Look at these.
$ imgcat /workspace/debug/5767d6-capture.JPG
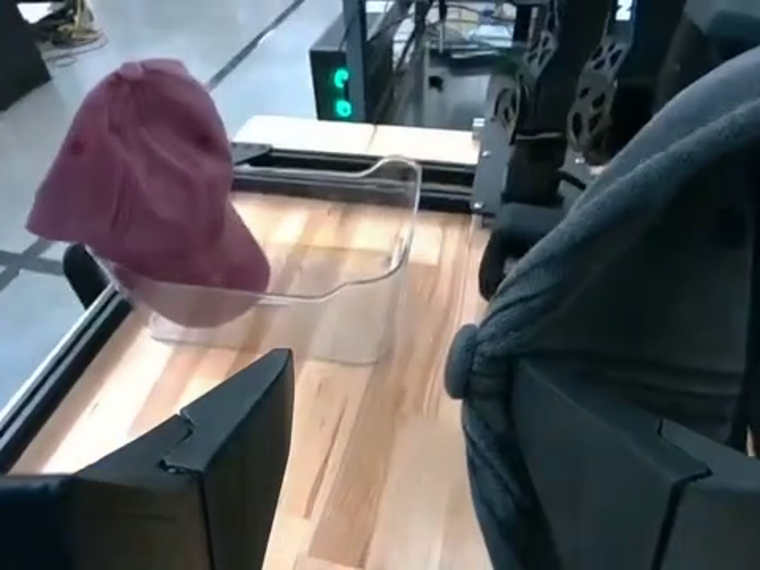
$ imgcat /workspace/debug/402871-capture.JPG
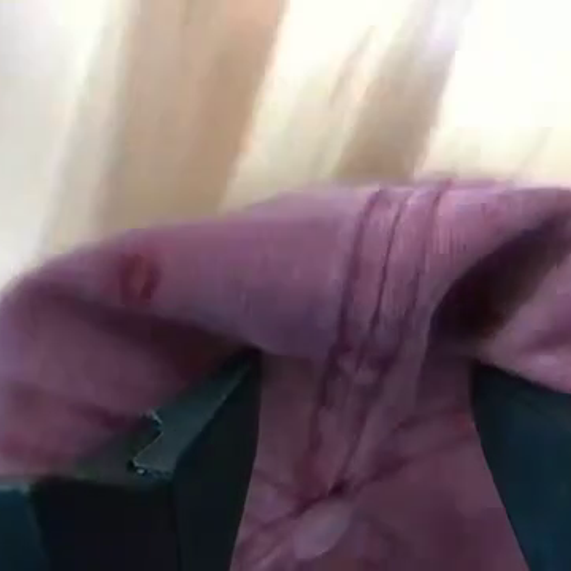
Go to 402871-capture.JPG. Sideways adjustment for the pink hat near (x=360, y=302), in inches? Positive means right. -0.2
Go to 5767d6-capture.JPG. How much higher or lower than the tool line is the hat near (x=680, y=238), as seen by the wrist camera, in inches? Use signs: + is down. -1.2
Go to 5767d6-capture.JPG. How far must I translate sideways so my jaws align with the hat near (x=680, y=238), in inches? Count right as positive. +2.1
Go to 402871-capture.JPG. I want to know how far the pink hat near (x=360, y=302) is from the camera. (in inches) 3.9
